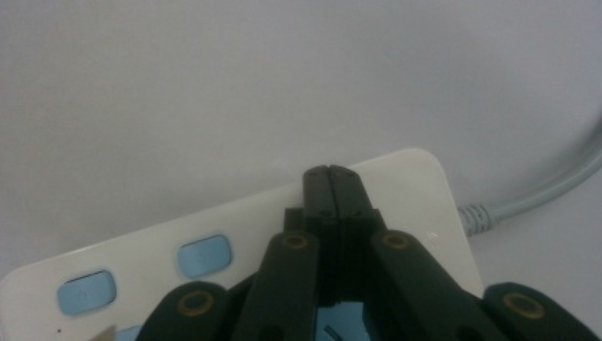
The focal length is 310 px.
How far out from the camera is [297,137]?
0.143 metres

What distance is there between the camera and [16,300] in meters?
0.106

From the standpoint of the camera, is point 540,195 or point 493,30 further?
point 493,30

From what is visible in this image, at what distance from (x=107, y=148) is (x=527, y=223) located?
197mm

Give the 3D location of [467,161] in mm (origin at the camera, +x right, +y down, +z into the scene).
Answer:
(79, -4, 145)

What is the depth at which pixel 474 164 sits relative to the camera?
14.5 cm

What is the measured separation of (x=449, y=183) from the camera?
0.144 metres

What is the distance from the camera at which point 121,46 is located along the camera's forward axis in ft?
0.471

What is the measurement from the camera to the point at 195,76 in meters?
0.144

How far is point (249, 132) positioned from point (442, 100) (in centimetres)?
9.3

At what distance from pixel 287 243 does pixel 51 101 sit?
140mm

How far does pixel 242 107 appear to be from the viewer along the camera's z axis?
0.144 meters

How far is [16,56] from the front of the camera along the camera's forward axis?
0.141 meters

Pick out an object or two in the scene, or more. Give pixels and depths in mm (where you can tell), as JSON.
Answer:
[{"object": "power strip", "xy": [403, 186], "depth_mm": 114}, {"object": "cable", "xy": [534, 193]}]

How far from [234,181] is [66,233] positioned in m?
0.078

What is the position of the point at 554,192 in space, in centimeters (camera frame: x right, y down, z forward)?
(10.6, 0.9, 12.8)
